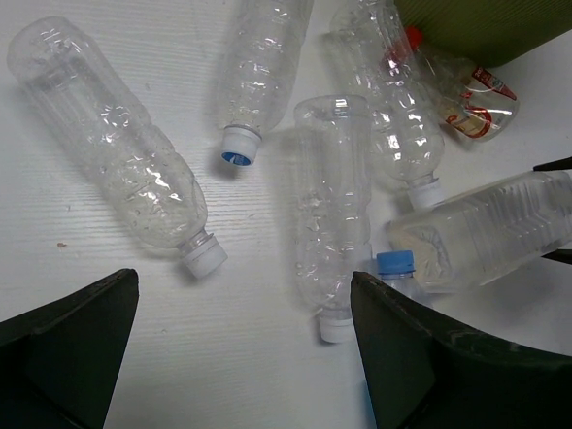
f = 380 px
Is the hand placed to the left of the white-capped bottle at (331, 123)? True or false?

True

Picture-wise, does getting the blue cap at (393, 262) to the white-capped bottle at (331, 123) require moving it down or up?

Up

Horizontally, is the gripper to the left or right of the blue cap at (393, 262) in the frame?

Left

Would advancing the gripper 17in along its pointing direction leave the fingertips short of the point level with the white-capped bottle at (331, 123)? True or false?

False

